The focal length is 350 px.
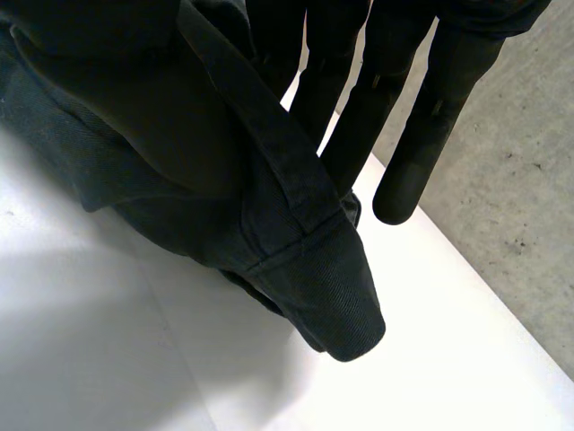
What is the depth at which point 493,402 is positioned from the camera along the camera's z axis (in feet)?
0.947

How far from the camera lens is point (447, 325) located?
0.342 meters

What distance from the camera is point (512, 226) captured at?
52.5 centimetres

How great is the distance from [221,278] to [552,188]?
1.703 feet

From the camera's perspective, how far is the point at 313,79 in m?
0.143

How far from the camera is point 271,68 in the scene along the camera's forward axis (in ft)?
0.449

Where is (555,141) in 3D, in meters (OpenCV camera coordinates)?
(0.377, -0.098, 0.485)

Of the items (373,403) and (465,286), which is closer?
(373,403)

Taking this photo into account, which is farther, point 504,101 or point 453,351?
point 504,101

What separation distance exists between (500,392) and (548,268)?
0.279 meters

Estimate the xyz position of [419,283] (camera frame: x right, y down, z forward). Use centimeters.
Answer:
(14.2, 7.4, 36.9)

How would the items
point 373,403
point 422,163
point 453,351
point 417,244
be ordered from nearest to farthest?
point 422,163
point 373,403
point 453,351
point 417,244

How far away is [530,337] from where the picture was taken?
0.497 meters

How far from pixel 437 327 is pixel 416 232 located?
0.628ft

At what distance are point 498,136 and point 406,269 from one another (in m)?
0.298

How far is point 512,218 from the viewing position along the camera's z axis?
1.722ft

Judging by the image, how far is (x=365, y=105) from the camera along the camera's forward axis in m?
0.139
